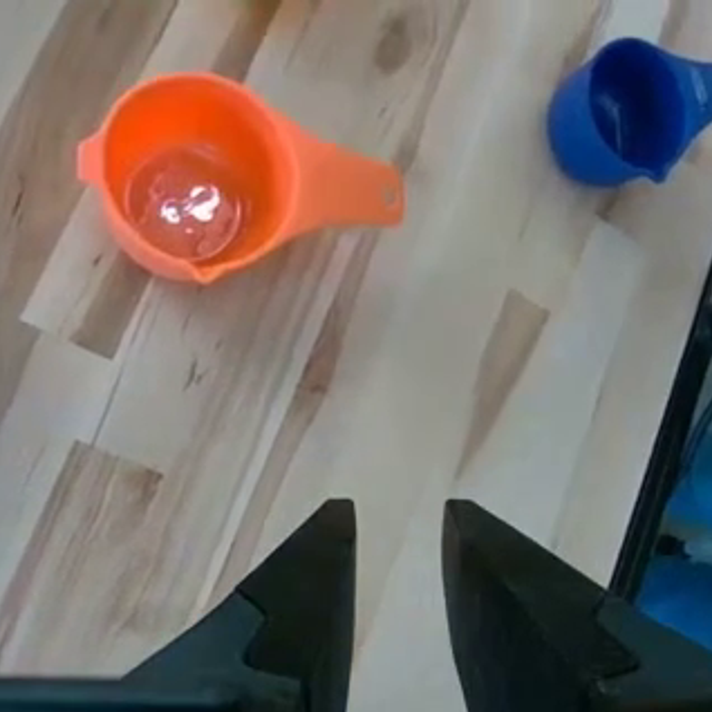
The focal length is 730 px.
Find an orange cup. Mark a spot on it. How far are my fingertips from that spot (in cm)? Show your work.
Where the fingertips would meet: at (408, 536), depth ~ 11.0 cm
Orange cup: at (307, 186), depth ~ 32.1 cm
Ahead = object depth - fingertip depth = 32.1 - 11.0 = 21.1 cm
Right of the fingertips ~ -2.5 cm
Down from the fingertips ~ -11.7 cm
Straight-line distance = sqrt(ahead**2 + right**2 + down**2) = sqrt(21.1**2 + (-2.5)**2 + (-11.7)**2) = 24.3 cm
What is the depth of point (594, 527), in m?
0.437
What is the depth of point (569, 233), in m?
0.439
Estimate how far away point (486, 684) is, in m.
0.084
